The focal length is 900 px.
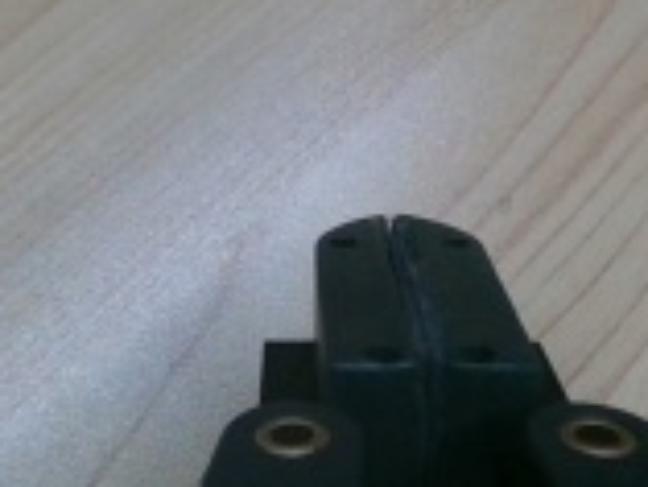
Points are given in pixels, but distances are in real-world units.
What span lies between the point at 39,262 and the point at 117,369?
0.021 m

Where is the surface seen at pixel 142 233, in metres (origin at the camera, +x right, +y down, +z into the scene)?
(-0.028, -0.002, 0.138)

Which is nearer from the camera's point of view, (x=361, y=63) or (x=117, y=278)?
(x=117, y=278)

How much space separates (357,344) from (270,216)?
0.198 feet

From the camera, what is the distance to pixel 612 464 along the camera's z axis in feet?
0.232

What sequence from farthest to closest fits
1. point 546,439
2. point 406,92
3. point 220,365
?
point 406,92
point 220,365
point 546,439

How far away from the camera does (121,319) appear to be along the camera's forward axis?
132 mm

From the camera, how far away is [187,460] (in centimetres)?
12.5

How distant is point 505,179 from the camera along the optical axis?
0.148 m

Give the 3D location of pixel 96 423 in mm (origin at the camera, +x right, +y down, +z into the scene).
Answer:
(-32, 25, 126)

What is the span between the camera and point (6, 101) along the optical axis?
145 mm

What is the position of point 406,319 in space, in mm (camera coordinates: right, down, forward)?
(8, 8, 89)

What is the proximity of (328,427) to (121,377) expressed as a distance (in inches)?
2.43

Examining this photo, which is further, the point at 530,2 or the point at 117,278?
the point at 530,2

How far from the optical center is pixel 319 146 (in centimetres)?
14.7

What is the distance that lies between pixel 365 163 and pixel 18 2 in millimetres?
67

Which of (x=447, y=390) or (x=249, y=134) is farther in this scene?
(x=249, y=134)

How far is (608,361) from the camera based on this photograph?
0.137 m

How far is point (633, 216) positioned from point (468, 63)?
1.50 inches

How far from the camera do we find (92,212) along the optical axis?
13.9 cm

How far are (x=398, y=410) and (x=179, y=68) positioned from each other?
0.292 ft

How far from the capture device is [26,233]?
0.448 ft

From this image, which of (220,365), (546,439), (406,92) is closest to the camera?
(546,439)
